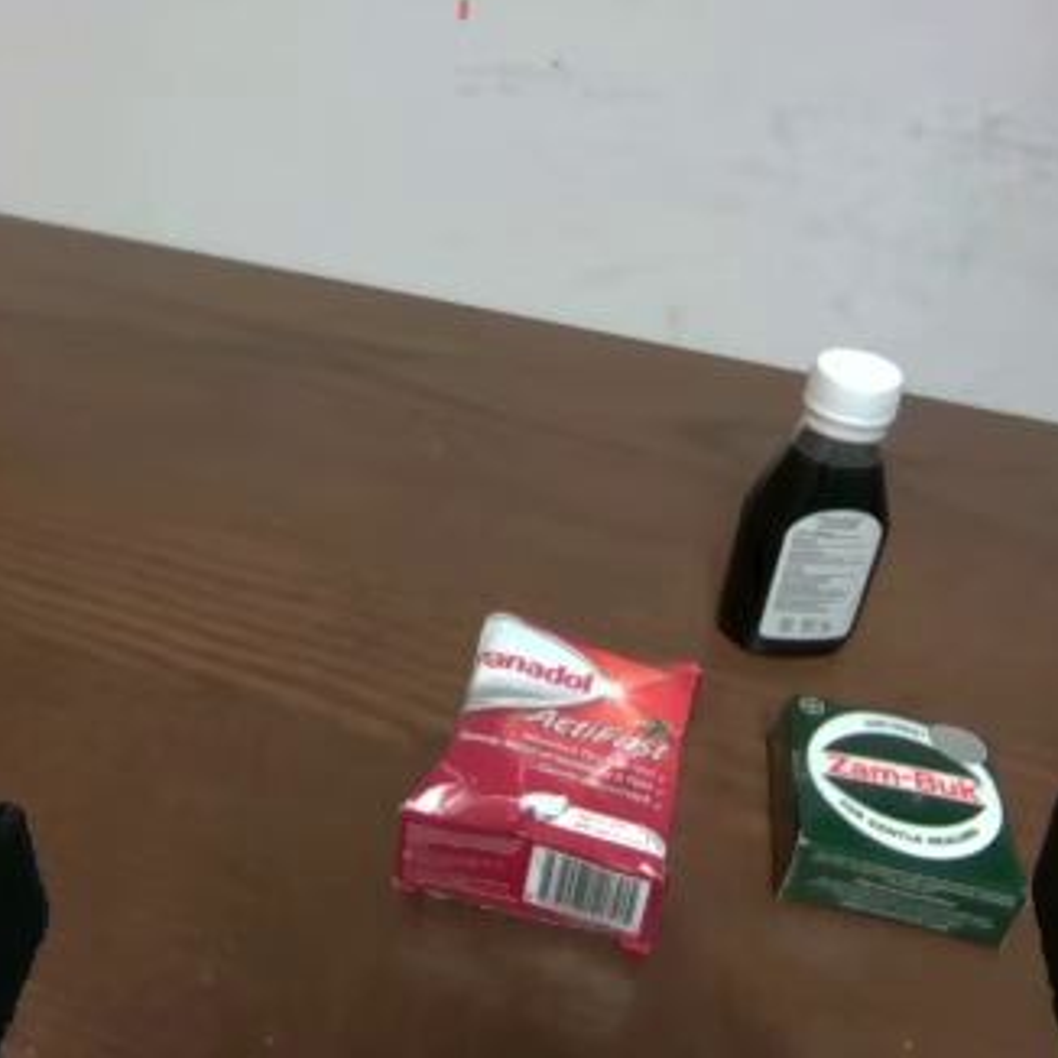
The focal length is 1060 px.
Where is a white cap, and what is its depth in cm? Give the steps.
Location: (855, 381)
Opposite edges: (810, 385), (898, 407)
Span in pixels = √((898 - 810)² + (407 - 385)²) = 91 px
Real span ≈ 2.9 cm
Depth = focal length × real span / span in pixels = 1060 × 2.9 / 91 = 33.8 cm
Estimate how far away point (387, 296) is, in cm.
64.4
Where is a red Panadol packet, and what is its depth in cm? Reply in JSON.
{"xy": [540, 809], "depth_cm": 26.7}
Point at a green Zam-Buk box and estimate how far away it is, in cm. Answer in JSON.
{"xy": [890, 832], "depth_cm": 28.6}
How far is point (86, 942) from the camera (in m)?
0.263
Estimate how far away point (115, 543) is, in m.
0.405
